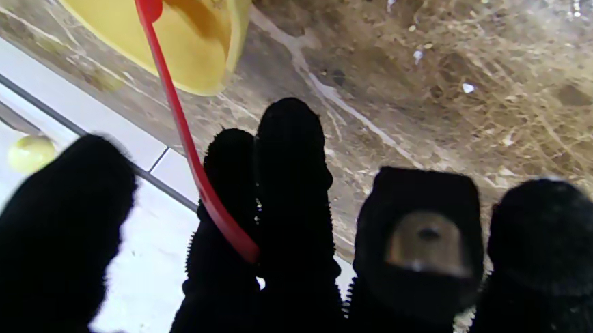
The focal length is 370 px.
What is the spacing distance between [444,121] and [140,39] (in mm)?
151

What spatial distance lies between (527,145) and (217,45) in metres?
0.143

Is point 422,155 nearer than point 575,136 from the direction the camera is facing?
No

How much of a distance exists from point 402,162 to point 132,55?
15.7 centimetres

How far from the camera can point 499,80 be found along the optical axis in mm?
147

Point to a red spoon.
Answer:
(174,93)

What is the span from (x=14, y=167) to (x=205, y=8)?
1.271 ft

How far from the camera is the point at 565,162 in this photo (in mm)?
163

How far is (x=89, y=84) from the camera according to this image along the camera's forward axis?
0.357m

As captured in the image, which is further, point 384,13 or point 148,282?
point 148,282

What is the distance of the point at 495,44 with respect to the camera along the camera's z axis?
0.136m

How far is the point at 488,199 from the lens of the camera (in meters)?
0.210

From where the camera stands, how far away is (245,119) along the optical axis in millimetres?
266

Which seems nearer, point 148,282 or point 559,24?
point 559,24

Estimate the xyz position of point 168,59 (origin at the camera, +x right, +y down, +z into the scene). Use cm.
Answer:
(-6.2, -5.2, 18.1)

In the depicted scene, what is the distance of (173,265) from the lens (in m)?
0.421

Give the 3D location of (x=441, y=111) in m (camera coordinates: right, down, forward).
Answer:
(0.067, -0.025, 0.173)

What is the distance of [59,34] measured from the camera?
300mm
